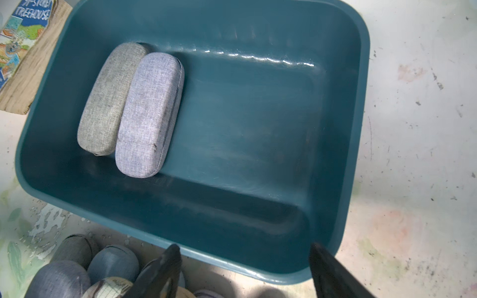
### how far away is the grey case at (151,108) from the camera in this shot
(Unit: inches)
8.2

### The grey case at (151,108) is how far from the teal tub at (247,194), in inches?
6.2

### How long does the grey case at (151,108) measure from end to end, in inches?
6.1

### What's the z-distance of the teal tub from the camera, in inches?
8.3

